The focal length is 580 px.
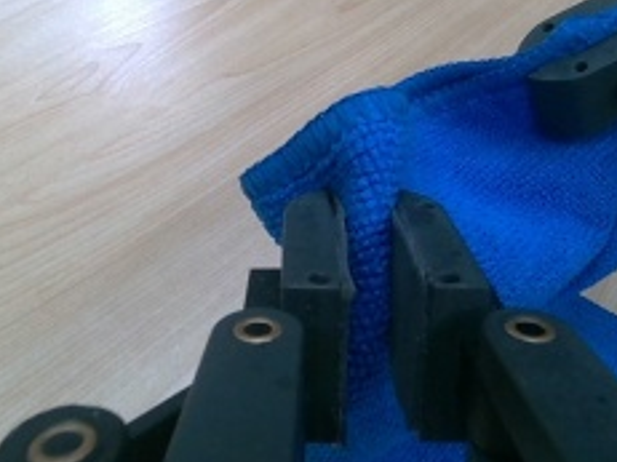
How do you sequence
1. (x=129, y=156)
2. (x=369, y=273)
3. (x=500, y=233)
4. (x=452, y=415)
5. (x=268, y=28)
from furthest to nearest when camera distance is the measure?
(x=268, y=28) > (x=129, y=156) > (x=500, y=233) > (x=369, y=273) > (x=452, y=415)

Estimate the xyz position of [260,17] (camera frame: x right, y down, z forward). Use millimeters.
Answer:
(-28, -123, 327)

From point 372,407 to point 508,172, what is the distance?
0.072m

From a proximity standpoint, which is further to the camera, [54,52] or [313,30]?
[313,30]

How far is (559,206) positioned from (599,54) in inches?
1.47

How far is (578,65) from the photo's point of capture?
0.138m

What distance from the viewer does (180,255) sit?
0.756 feet

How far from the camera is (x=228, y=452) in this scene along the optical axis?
1.97 inches

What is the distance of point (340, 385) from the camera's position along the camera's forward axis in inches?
3.01

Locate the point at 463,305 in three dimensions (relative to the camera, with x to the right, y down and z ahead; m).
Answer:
(0.019, 0.009, 0.072)

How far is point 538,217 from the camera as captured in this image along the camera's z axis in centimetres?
13.5

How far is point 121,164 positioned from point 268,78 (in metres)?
0.090

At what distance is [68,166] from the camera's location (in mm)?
249

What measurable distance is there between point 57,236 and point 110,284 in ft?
0.105

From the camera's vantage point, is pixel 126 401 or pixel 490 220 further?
pixel 126 401

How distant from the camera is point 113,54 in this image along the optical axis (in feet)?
0.966

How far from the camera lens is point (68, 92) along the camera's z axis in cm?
27.6

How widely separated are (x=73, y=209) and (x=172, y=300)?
0.060m

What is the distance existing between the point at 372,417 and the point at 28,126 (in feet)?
0.743

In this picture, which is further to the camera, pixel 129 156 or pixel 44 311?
pixel 129 156

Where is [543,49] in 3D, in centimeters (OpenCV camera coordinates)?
(5.8, -4.5, 14.1)

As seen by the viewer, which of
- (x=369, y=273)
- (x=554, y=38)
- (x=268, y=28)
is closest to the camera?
(x=369, y=273)

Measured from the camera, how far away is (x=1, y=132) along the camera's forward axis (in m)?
0.256
